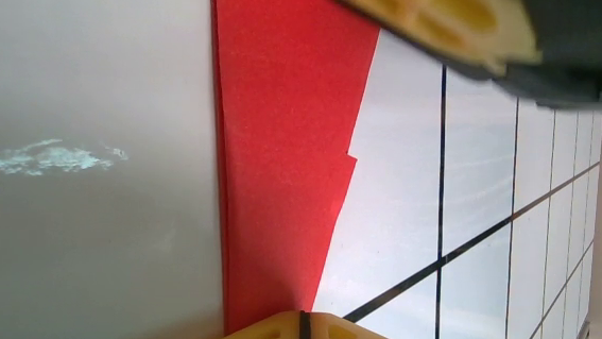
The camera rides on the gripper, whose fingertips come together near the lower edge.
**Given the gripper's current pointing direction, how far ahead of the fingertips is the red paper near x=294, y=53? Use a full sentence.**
The approach depth from the fingertips to the red paper near x=294, y=53 is about 0.027m.

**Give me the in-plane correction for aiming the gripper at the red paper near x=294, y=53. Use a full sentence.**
In the wrist camera view, aligning the jaws with the red paper near x=294, y=53 takes a move of 0.002m to the left and 0.056m up.

